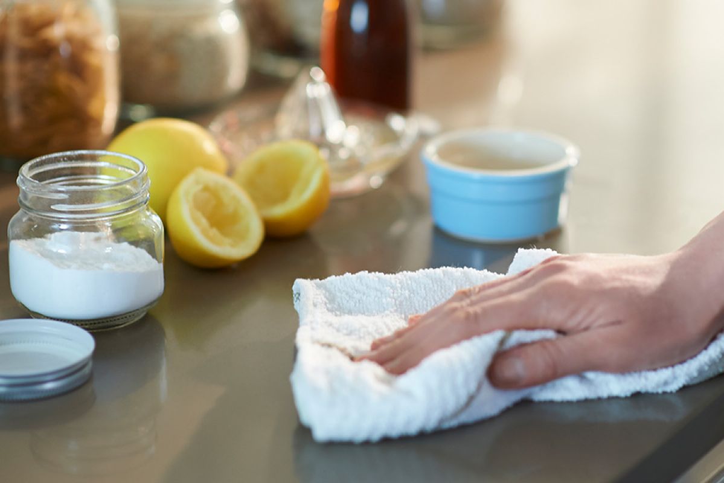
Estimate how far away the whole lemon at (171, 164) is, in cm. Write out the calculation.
Endpoints: (109, 144), (165, 218)
Physical span ≈ 5.1 cm
Span in pixels = √((165 - 109)² + (218 - 144)²) = 93 px
Focal length ≈ 1730 px
Distance from the camera = focal length · physical span / span in pixels = 1730 · 5.1 / 93 = 94.9 cm
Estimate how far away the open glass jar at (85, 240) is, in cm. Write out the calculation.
Endpoints: (85, 150), (86, 330)
Physical span ≈ 8.7 cm
Span in pixels = √((86 - 85)² + (330 - 150)²) = 180 px
Distance from the camera = focal length · physical span / span in pixels = 1730 · 8.7 / 180 = 83.6 cm
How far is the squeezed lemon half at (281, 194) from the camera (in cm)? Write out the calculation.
Endpoints: (259, 147), (307, 229)
Physical span ≈ 5.3 cm
Span in pixels = √((307 - 259)² + (229 - 147)²) = 95 px
Distance from the camera = focal length · physical span / span in pixels = 1730 · 5.3 / 95 = 96.5 cm
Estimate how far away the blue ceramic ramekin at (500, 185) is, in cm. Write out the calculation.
Endpoints: (421, 159), (578, 159)
Physical span ≈ 8.7 cm
Span in pixels = 578 - 421 = 157 px
Distance from the camera = focal length · physical span / span in pixels = 1730 · 8.7 / 157 = 95.9 cm
